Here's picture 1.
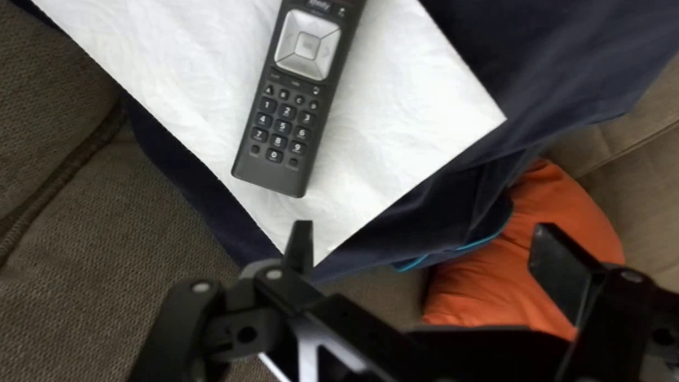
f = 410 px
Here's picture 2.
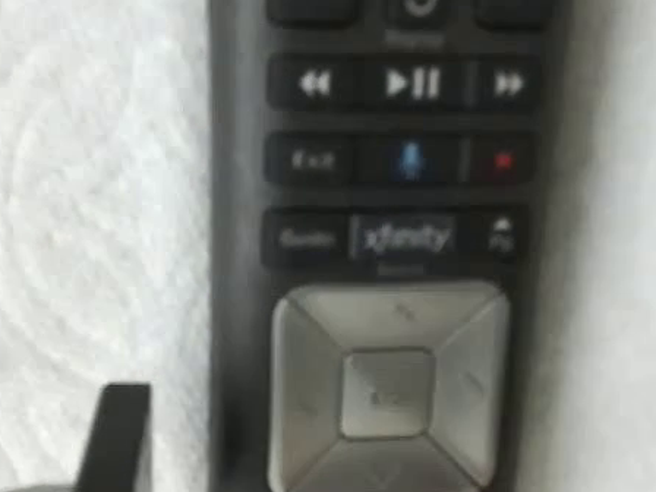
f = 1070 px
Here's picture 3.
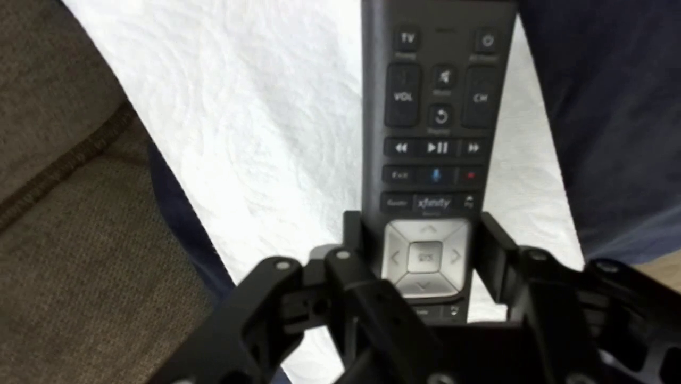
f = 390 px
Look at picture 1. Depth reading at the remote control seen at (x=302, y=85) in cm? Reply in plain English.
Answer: It's roughly 24.7 centimetres from the lens.
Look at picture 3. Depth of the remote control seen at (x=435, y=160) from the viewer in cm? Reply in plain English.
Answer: About 14.6 centimetres.
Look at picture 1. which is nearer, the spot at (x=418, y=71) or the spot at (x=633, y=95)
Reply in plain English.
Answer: the spot at (x=418, y=71)
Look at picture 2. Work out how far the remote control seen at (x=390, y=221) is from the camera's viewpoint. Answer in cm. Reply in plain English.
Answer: Approximately 14.3 centimetres.
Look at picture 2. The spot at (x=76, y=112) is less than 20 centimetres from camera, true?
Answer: yes
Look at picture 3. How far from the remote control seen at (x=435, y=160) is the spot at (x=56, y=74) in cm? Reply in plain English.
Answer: It comes to 21.2 centimetres.
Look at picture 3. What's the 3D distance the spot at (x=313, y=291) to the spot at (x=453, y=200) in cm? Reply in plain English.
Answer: Approximately 6.8 centimetres.
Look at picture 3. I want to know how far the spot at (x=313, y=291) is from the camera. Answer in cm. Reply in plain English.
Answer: Around 11.6 centimetres.
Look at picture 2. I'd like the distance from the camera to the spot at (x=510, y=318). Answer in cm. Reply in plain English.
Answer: Estimated at 15.4 centimetres.
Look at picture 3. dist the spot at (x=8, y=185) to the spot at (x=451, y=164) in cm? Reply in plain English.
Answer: Somewhere around 24.4 centimetres.
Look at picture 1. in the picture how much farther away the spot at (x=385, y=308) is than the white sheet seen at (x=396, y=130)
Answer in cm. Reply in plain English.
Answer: It's 24.8 centimetres farther away.
